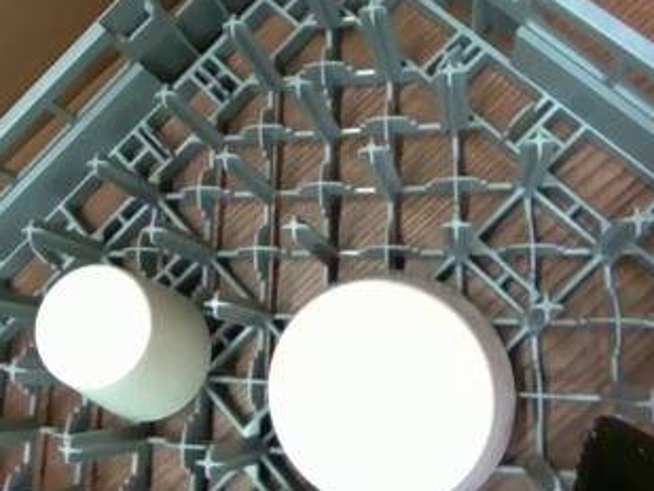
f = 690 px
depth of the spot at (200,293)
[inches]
16.3 inches
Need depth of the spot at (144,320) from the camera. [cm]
30.8 centimetres
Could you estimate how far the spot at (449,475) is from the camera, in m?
0.294 metres
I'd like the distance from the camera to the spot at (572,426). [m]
0.369 metres
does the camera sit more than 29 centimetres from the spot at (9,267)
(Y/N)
Y
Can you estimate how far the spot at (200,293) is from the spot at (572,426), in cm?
21.5 centimetres
